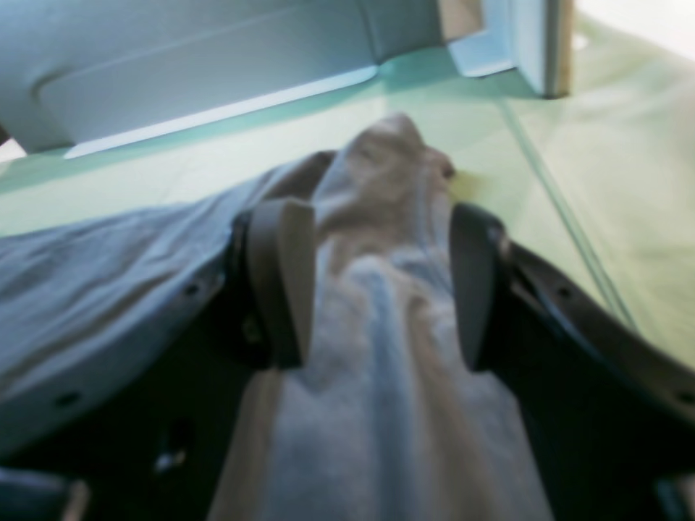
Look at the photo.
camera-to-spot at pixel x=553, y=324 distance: 7.0 centimeters.
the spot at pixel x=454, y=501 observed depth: 16.1 centimeters.
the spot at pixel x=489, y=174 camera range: 32.3 centimeters.
